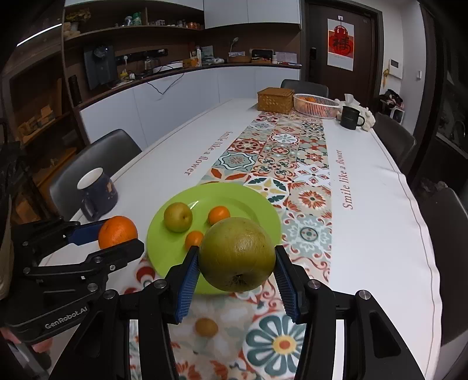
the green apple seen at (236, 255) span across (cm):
4.7
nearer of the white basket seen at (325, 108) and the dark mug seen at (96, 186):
dark mug
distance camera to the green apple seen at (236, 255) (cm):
9.7
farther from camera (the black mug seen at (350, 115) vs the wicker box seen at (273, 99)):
wicker box
